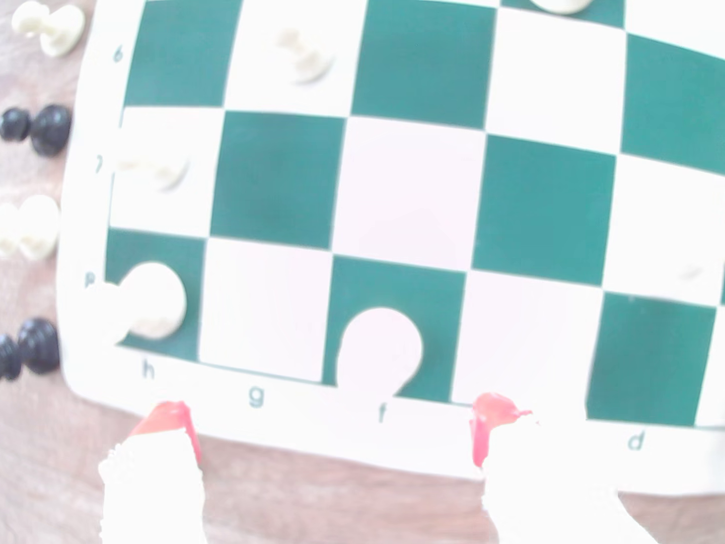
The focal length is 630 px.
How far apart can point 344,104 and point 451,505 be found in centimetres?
13.2

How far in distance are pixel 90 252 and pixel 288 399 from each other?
0.089 m

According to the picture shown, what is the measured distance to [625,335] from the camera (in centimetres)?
17.3

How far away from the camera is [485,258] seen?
179mm

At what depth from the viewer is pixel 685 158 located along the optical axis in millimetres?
164

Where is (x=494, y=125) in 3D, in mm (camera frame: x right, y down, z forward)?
(38, -43, 174)

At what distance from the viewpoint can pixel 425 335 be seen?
0.184 meters

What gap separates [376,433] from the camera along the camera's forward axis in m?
0.190

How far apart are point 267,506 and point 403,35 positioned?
0.530 ft

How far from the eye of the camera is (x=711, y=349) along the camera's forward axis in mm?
167

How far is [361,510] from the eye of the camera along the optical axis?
195 millimetres

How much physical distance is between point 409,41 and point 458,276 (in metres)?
0.073

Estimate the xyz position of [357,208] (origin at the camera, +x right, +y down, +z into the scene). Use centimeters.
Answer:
(-0.2, -1.9, 18.3)

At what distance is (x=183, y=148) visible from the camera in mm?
191

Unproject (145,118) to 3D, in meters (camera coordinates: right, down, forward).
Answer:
(-0.075, -0.052, 0.192)

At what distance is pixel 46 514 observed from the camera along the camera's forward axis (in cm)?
21.9

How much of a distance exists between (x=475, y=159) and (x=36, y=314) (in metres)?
0.174

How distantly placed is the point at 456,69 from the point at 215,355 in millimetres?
117
